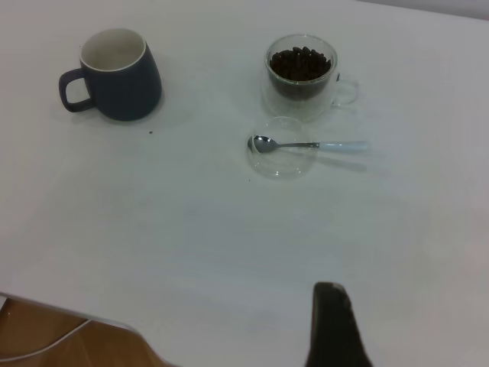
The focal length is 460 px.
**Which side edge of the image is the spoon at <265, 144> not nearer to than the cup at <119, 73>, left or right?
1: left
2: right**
1

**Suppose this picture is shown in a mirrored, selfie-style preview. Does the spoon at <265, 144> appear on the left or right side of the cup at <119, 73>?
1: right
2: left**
2

